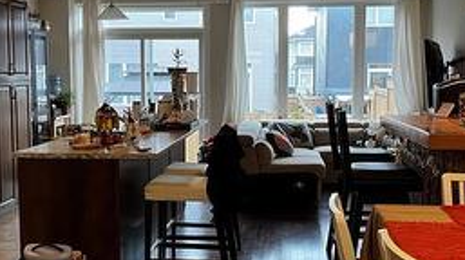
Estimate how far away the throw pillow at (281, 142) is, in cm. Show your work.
Endpoints: (271, 130), (287, 157)
Physical size ~ 32.4 cm
Size in pixels = sqrt((287 - 271)**2 + (157 - 130)**2) = 31 px
Focal length ~ 670 px
Distance = focal length * physical size / size in pixels = 670 * 32.4 / 31 = 700.3 cm
